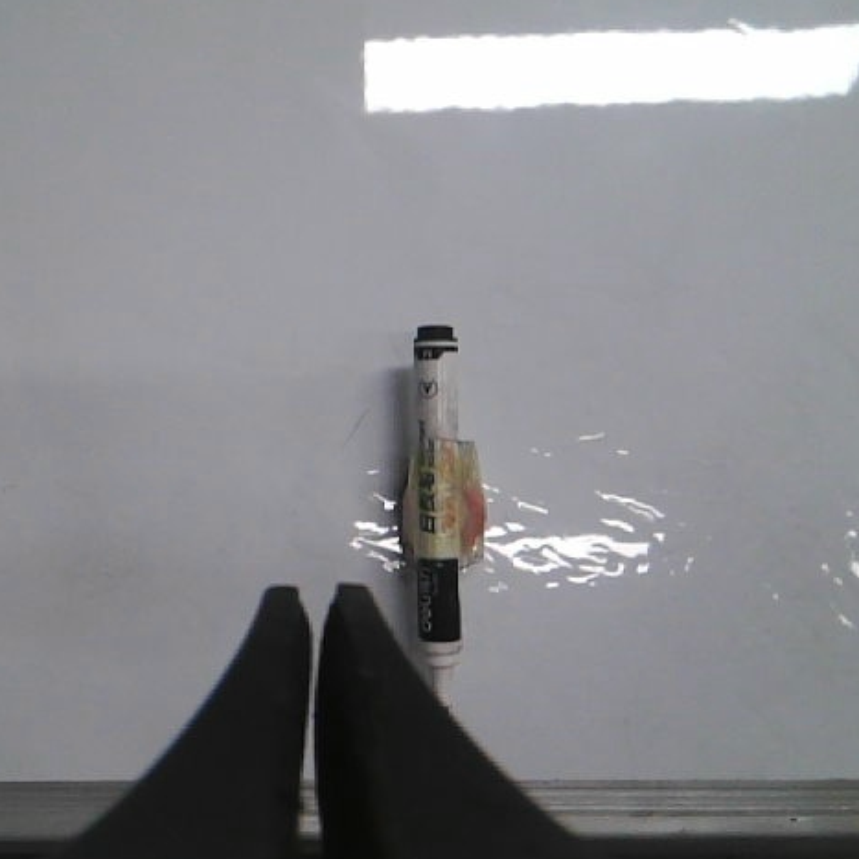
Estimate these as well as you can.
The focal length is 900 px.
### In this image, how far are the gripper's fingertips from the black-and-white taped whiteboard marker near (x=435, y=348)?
Approx. 7 inches

